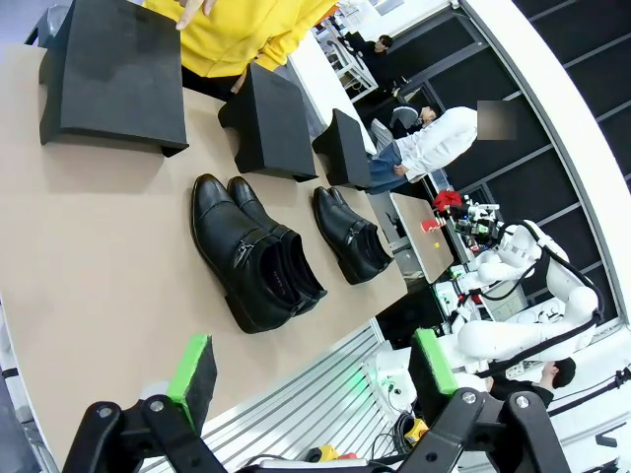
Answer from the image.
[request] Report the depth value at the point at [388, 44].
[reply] About 403 centimetres.
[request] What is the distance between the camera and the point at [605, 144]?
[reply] 280 centimetres.
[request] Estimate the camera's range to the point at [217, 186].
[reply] Depth: 56 centimetres.
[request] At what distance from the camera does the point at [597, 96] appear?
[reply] Maybe 275 centimetres.
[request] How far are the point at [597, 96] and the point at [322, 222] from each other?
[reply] They're about 388 centimetres apart.
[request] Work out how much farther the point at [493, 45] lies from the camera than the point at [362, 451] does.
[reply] Close to 252 centimetres.
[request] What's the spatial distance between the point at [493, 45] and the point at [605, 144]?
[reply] They're about 171 centimetres apart.
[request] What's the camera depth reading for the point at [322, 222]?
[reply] Close to 88 centimetres.
